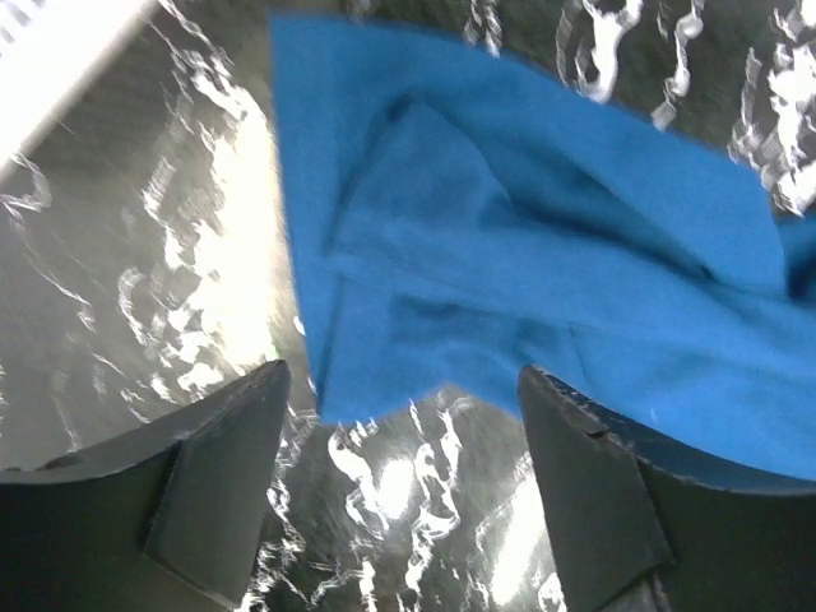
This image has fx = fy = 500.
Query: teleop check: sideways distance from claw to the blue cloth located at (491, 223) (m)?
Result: It comes to 0.040 m to the right.
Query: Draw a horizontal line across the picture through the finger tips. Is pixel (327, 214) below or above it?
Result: Pixel (327, 214) appears above the finger tips in the picture.
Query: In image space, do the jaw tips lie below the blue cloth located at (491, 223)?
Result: Yes.
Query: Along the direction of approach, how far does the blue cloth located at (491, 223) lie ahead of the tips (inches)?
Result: 4.0 in or so.
